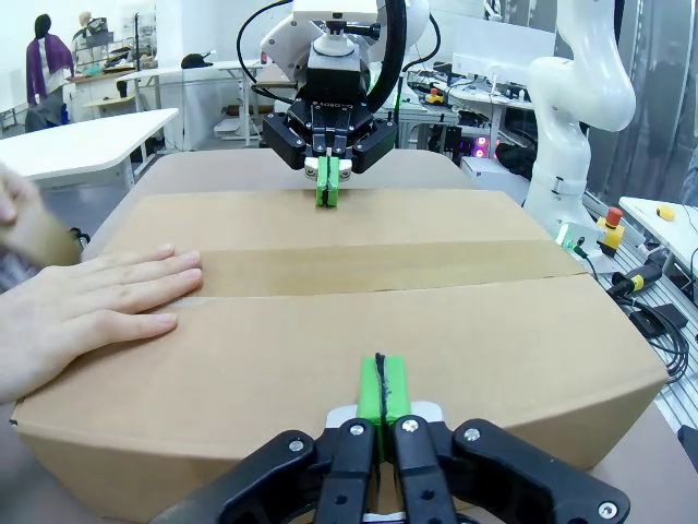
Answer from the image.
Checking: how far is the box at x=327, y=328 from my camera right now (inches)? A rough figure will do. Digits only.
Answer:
8
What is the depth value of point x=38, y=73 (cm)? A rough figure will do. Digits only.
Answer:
263
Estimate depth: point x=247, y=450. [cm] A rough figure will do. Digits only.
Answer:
14
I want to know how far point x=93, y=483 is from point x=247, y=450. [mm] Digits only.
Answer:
102
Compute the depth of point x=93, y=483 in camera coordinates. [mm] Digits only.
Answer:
151
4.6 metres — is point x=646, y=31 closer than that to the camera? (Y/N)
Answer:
Y
